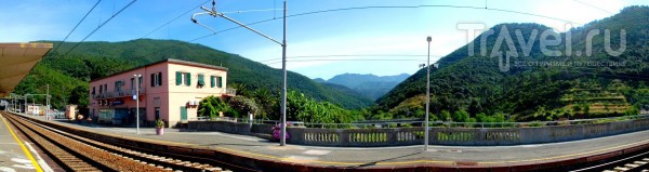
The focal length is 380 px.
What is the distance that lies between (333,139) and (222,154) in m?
7.73

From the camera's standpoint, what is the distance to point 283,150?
16.5 meters

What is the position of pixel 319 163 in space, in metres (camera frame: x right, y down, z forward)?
(-0.16, 2.51, 12.20)

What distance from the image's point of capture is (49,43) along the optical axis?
9.17m

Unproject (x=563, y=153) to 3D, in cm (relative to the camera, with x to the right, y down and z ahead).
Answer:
(916, 258, 1454)

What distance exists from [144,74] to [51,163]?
31.1 m

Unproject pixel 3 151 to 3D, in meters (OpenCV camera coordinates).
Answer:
(-13.13, 2.70, 15.50)

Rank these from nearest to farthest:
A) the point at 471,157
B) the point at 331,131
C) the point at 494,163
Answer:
the point at 494,163
the point at 471,157
the point at 331,131

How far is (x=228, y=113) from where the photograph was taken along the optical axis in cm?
3950

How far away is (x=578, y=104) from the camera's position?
70.3 meters

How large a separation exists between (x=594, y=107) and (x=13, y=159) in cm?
8068

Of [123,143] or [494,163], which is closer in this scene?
[494,163]

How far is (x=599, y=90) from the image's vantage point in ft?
246

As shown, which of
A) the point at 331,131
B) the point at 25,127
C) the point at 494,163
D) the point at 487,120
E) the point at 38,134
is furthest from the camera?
the point at 487,120

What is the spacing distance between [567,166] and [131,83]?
44.5 meters

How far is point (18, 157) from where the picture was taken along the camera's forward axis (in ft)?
45.9

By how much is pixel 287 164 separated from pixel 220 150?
3.78 meters

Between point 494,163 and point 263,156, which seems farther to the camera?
point 263,156

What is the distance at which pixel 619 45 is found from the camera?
7694 centimetres

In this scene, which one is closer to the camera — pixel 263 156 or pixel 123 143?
pixel 263 156

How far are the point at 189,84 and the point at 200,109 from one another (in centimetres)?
273

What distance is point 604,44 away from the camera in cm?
7394

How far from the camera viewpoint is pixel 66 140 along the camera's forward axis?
21750mm
